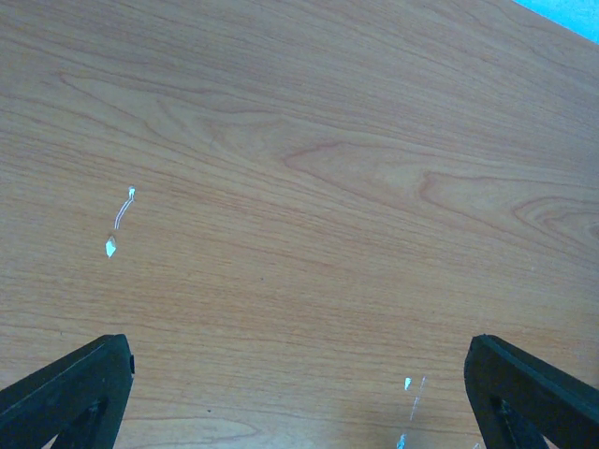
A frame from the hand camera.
From the camera's point of view, is the spot at pixel (x=413, y=138) or the spot at pixel (x=141, y=367) farther away?

The spot at pixel (x=413, y=138)

Where along the depth axis is the spot at pixel (x=59, y=217), counting from the camera?

19.2 cm

At what distance from the camera does the spot at pixel (x=387, y=13) appear?

28.2 cm

For this image, determine the depth of the spot at pixel (x=519, y=279).

29.2 cm

Does the spot at pixel (x=379, y=109) fall at a range of less than 42 cm from the camera?

Yes

